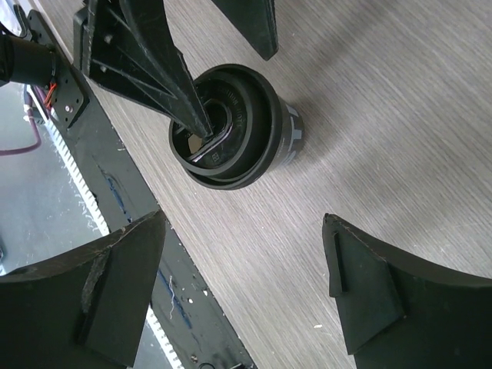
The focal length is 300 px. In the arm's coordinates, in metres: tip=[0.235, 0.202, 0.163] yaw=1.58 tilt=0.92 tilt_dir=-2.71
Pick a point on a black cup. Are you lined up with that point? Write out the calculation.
Black cup: pixel (257, 138)
Spot straight below the gripper: (322, 195)
Offset right in the picture ≈ -0.013 m
Offset up in the picture ≈ 0.044 m
Picture right, in the arm's axes = (cos(yaw), sin(yaw)) = (cos(1.58), sin(1.58)) = (-0.009, 1.000)
Picture up, in the arm's axes = (-sin(yaw), cos(yaw)) = (-1.000, -0.009)
Move = offset right · picture right + offset up · picture up = -0.013 · (-0.009, 1.000) + 0.044 · (-1.000, -0.009) = (-0.044, -0.013) m
Goal = tip + move = (0.235, 0.202) + (-0.044, -0.013) = (0.191, 0.189) m
Distance to move = √((-0.044)² + (-0.013)²) = 0.046 m
Lined up (within 0.02 m)? 0.046 ≥ 0.02, so no
